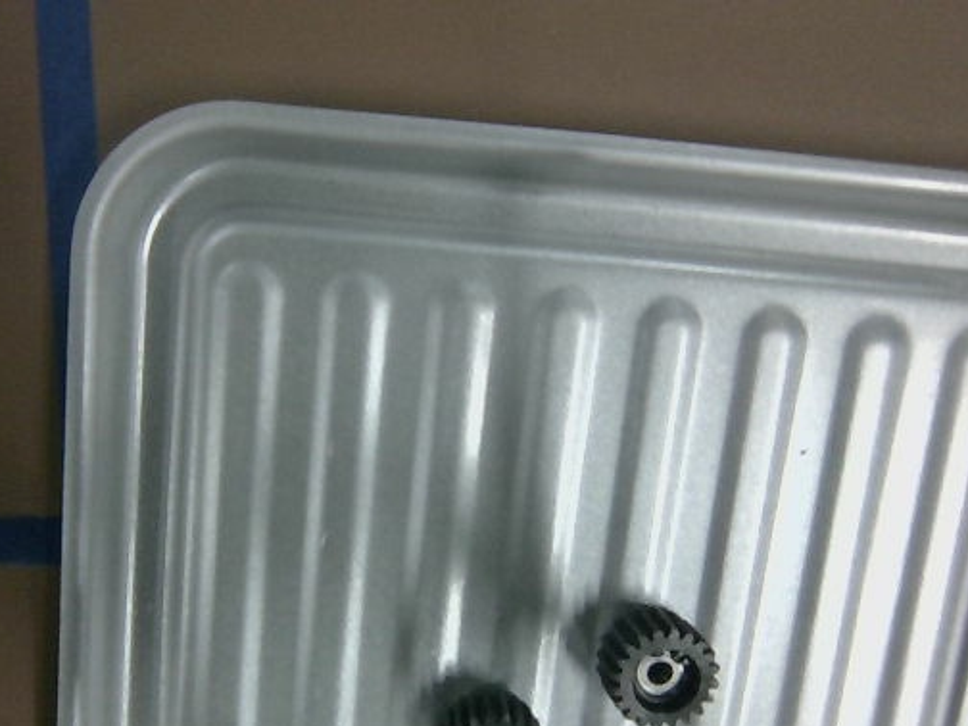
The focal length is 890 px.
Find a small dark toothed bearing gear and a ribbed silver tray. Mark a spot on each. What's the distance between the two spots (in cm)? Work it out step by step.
Small dark toothed bearing gear: pixel (657, 667), depth: about 17.5 cm
Ribbed silver tray: pixel (427, 388), depth: about 17.0 cm
Difference in the image plane: about 7.1 cm
Depth difference = 17.5 - 17.0 = 0.5 cm
Total distance = sqrt(difference in the image plane^2 + depth difference^2) = sqrt(7.1^2 + 0.5^2) = 7.1 cm
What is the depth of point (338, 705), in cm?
18.2
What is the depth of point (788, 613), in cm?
17.8
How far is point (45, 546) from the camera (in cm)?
17.8
